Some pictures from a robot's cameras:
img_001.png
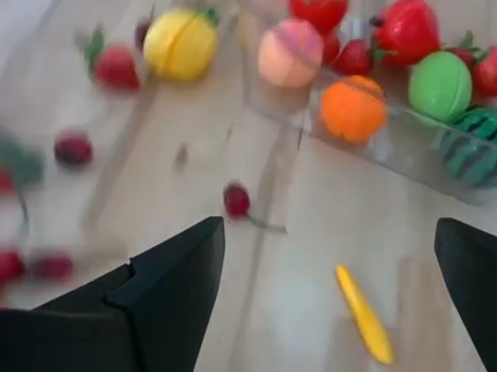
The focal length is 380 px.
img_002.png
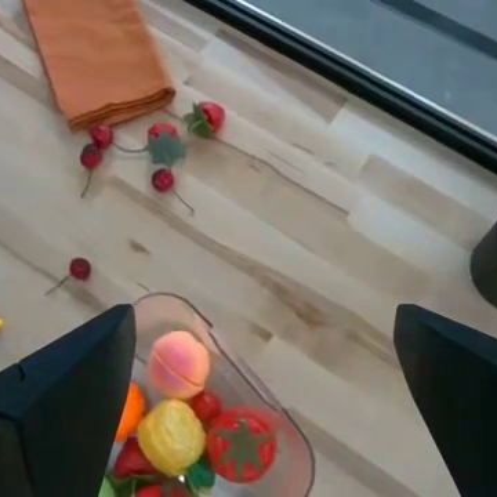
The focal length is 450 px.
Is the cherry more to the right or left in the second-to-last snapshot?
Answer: left
